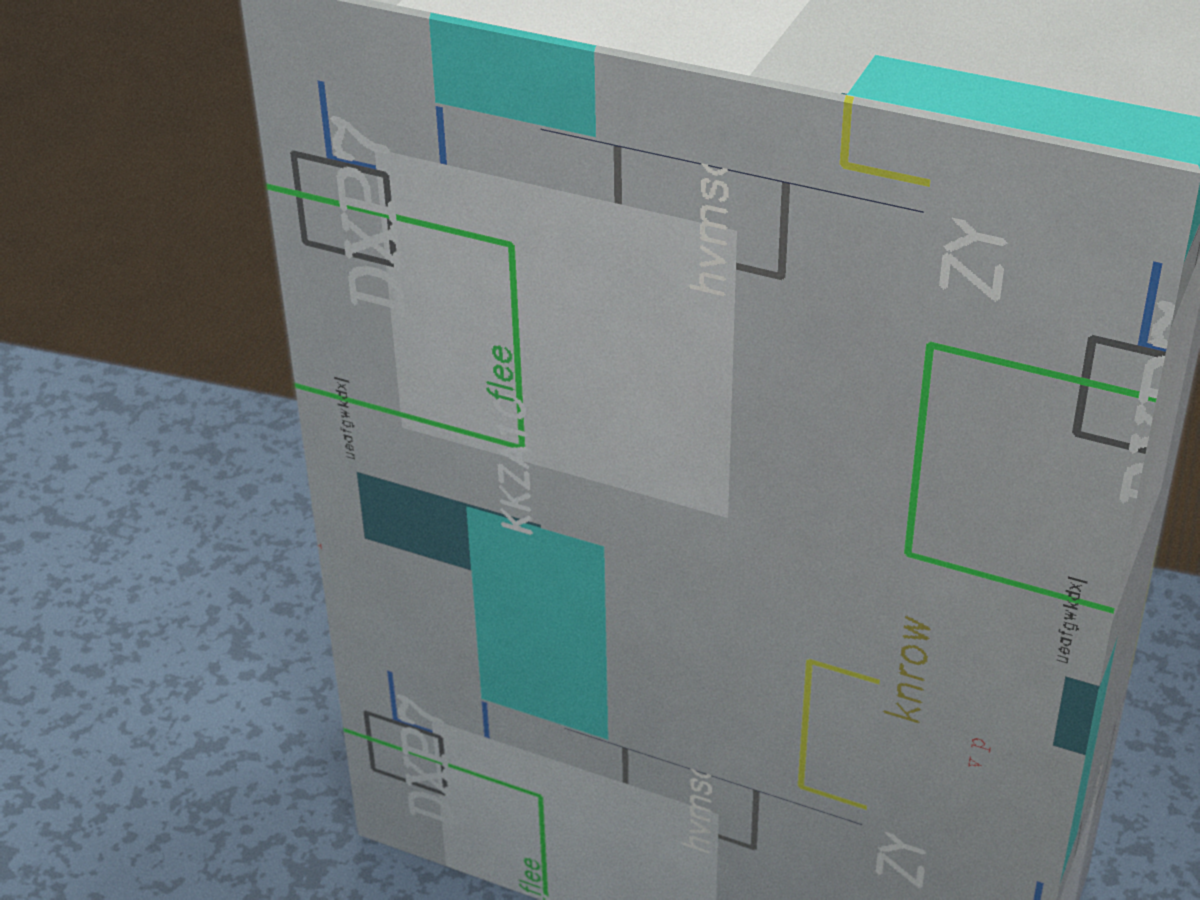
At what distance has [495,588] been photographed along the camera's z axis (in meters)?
0.404

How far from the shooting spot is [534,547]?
0.392 m

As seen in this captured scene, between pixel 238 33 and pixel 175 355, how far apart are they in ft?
2.147

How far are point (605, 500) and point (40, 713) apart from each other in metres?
0.206

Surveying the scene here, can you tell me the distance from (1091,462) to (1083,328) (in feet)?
0.084

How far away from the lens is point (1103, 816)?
0.479m

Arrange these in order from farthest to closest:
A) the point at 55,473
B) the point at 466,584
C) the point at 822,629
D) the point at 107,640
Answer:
the point at 55,473 > the point at 107,640 > the point at 466,584 > the point at 822,629

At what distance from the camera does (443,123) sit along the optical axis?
1.111 ft

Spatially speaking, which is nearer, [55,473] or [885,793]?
[885,793]

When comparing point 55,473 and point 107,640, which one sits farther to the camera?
point 55,473

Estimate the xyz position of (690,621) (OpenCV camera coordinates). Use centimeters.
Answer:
(1.7, 3.3, 38.6)

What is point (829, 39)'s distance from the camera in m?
0.318

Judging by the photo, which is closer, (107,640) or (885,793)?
(885,793)

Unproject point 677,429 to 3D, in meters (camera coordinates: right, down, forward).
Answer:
(0.014, -0.004, 0.358)

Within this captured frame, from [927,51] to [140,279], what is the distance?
69.93 inches

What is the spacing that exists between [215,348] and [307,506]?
138.0 cm

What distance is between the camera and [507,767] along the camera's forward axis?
43.7cm

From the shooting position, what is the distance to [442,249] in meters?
0.356

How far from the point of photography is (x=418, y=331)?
37.0cm

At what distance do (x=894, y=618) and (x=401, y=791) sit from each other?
146 mm

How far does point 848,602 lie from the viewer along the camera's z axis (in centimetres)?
36.5

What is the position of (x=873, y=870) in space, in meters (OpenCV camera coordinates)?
(0.055, 0.085, 0.406)

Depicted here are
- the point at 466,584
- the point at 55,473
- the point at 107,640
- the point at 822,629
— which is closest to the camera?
the point at 822,629
